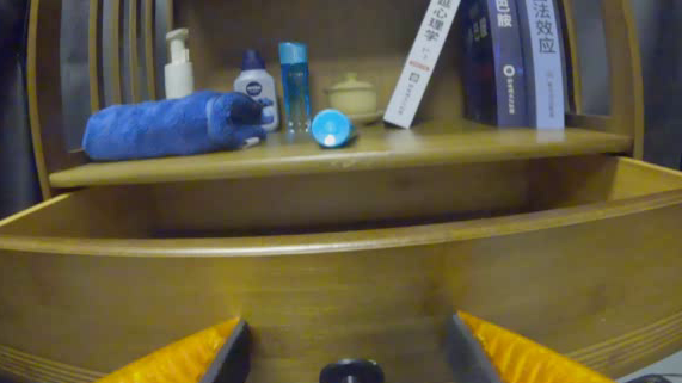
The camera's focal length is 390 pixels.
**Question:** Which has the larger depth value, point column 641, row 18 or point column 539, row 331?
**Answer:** point column 641, row 18

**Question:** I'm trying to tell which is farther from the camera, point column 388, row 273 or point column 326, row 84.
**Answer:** point column 326, row 84

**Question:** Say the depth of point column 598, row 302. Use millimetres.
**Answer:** 150

